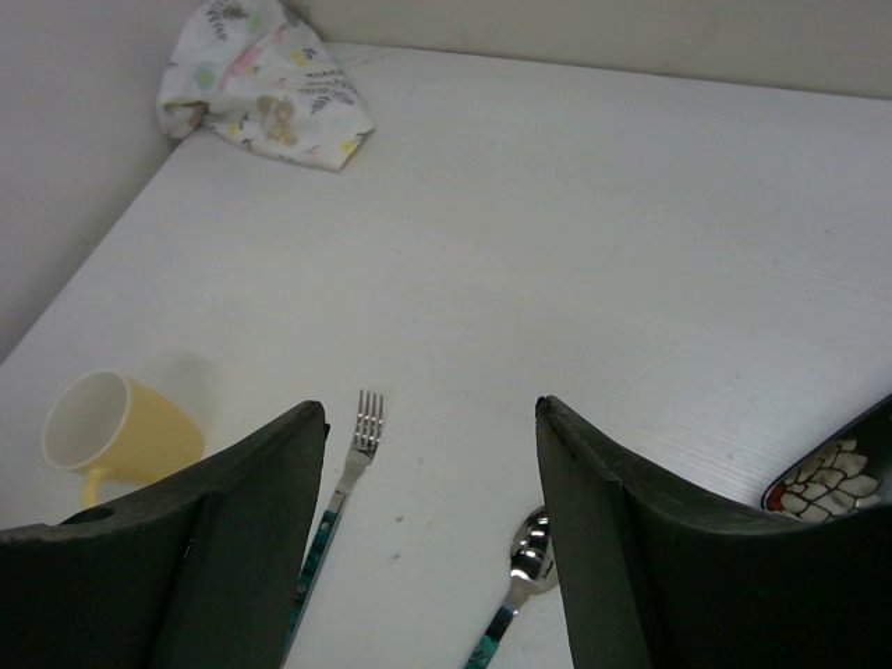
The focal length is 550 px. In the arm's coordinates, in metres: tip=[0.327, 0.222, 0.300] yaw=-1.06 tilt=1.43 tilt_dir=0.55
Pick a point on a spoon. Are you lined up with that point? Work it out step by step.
Spoon: at (527, 556)
Spot straight below the gripper: (555, 568)
Offset right in the picture ≈ -0.016 m
Offset up in the picture ≈ 0.006 m
Picture right, in the arm's axes = (cos(yaw), sin(yaw)) = (cos(-1.06), sin(-1.06)) = (0.489, -0.872)
Picture up, in the arm's axes = (-sin(yaw), cos(yaw)) = (0.872, 0.489)
Move = offset right × picture right + offset up × picture up = -0.016 × (0.489, -0.872) + 0.006 × (0.872, 0.489) = (-0.003, 0.017) m
Goal = tip + move = (0.327, 0.222) + (-0.003, 0.017) = (0.324, 0.239) m
Length of the move = √((-0.003)² + 0.017²) = 0.017 m
Lined up (within 0.02 m)? 0.017 < 0.02, so yes
